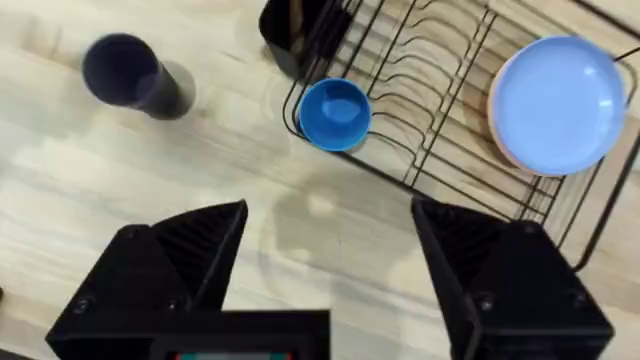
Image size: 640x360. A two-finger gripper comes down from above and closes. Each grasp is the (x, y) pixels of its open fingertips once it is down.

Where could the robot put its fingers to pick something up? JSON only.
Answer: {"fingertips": [[116, 113], [159, 47]]}

